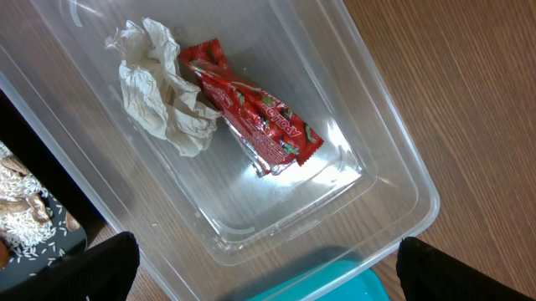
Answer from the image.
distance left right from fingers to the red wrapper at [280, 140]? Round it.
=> Roughly 1cm to the right.
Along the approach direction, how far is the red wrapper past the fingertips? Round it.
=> Still 13cm.
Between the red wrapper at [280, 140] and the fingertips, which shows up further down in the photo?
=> In the photo, the fingertips appear further down.
